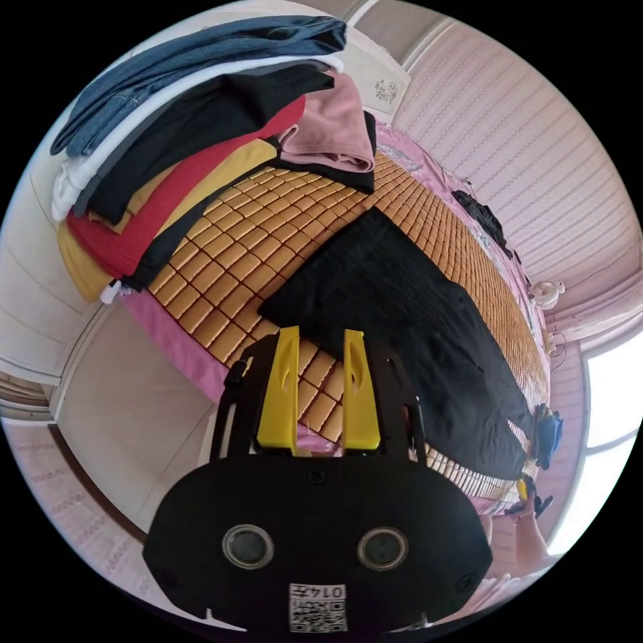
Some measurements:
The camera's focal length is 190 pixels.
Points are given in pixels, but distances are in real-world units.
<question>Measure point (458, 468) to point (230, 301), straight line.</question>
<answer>478 mm</answer>
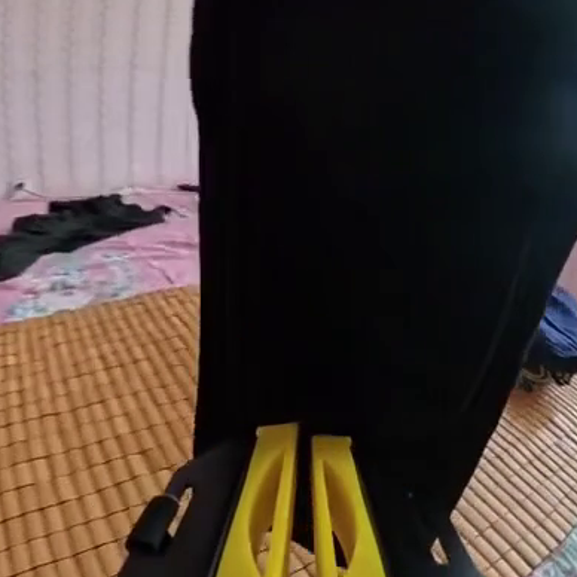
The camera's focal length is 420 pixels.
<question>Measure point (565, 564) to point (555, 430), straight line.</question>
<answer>318 mm</answer>
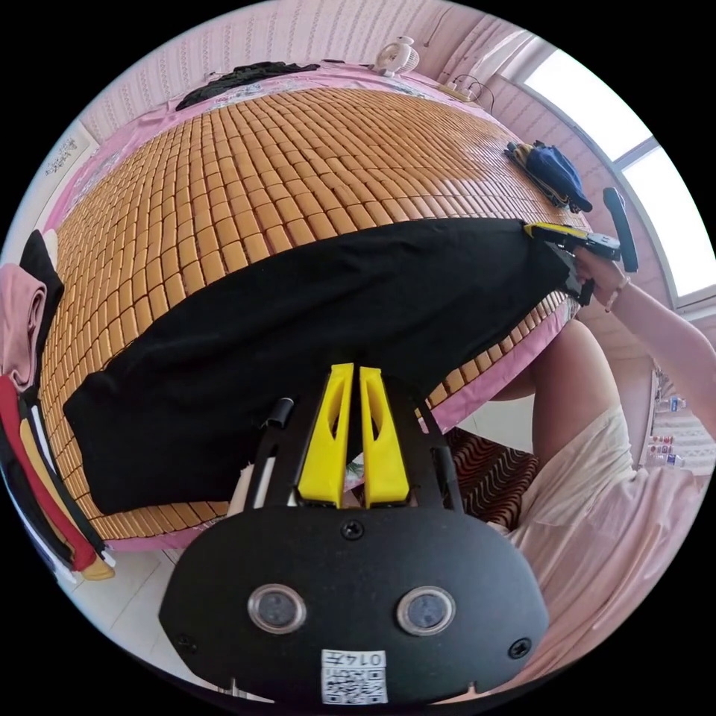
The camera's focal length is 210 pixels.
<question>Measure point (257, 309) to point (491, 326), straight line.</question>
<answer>276 mm</answer>
